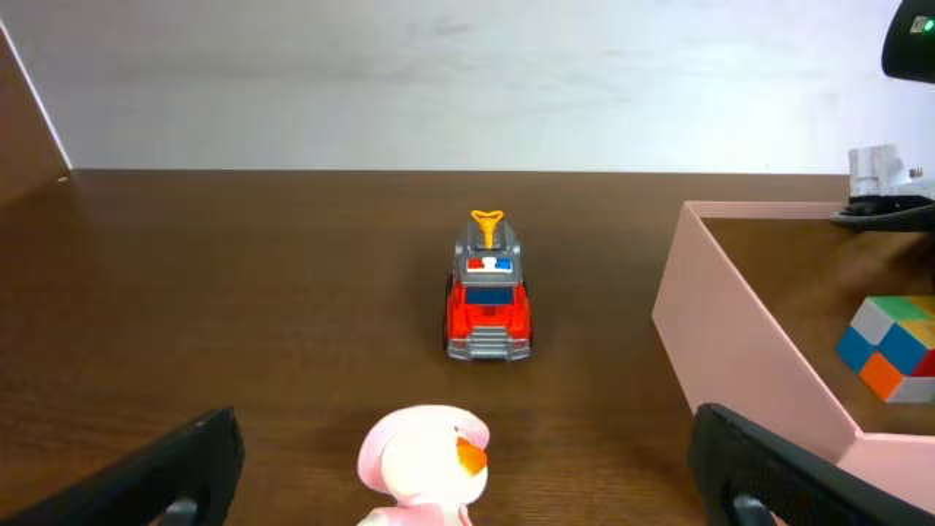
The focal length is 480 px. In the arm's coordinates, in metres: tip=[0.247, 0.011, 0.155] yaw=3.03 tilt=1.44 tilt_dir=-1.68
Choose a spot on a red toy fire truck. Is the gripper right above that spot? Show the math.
Red toy fire truck: at (490, 298)
Going straight down, the gripper lands: below the picture
Error right in the picture ≈ 0.015 m
Error up in the picture ≈ 0.193 m
Picture right, in the arm's axes = (cos(yaw), sin(yaw)) = (cos(3.03), sin(3.03)) = (-0.994, 0.111)
Picture up, in the arm's axes = (-sin(yaw), cos(yaw)) = (-0.111, -0.994)
Move = error right · picture right + error up · picture up = 0.015 · (-0.994, 0.111) + 0.193 · (-0.111, -0.994) = (-0.036, -0.190) m
Goal = tip + move = (0.247, 0.011) + (-0.036, -0.190) = (0.211, -0.179) m
Length of the move = √((-0.036)² + (-0.190)²) = 0.193 m
Lined up (within 0.02 m)? 0.193 ≥ 0.02, so no
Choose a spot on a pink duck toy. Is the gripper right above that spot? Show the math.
Pink duck toy: at (424, 460)
Going straight down, the gripper lands: below the picture
Error right in the picture ≈ -0.021 m
Error up in the picture ≈ 0.077 m
Picture right, in the arm's axes = (cos(yaw), sin(yaw)) = (cos(3.03), sin(3.03)) = (-0.994, 0.111)
Picture up, in the arm's axes = (-sin(yaw), cos(yaw)) = (-0.111, -0.994)
Move = error right · picture right + error up · picture up = -0.021 · (-0.994, 0.111) + 0.077 · (-0.111, -0.994) = (0.012, -0.079) m
Goal = tip + move = (0.247, 0.011) + (0.012, -0.079) = (0.259, -0.068) m
Length of the move = √(0.012² + (-0.079)²) = 0.080 m
Lined up (within 0.02 m)? 0.080 ≥ 0.02, so no
